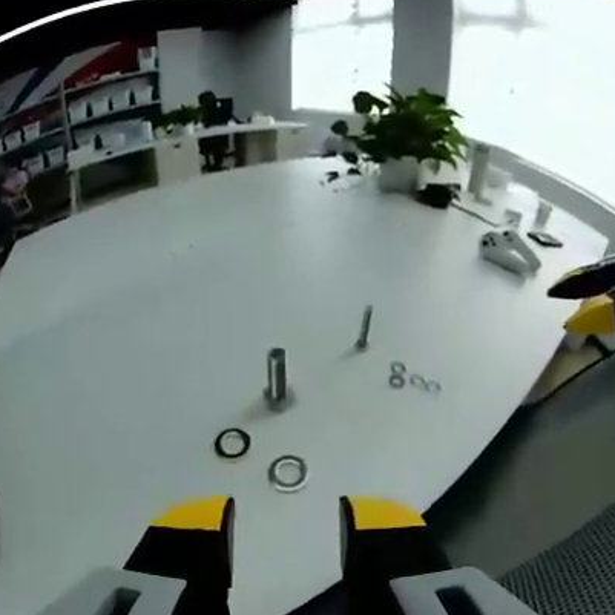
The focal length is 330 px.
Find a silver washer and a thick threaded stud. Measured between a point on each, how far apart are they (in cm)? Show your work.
Silver washer: at (289, 473), depth ≈ 28.1 cm
Thick threaded stud: at (276, 376), depth ≈ 30.2 cm
Offset across the image ≈ 8.8 cm
Depth offset = 30.2 - 28.1 = 2.1 cm
Total distance = sqrt(offset across the image^2 + depth offset^2) = sqrt(8.8^2 + 2.1^2) = 9.0 cm
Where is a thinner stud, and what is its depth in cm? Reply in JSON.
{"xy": [364, 327], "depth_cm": 36.9}
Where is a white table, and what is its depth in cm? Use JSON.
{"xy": [154, 287], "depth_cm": 50.4}
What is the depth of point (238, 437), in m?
0.308
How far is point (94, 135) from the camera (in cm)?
363.7
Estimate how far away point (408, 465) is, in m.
0.281
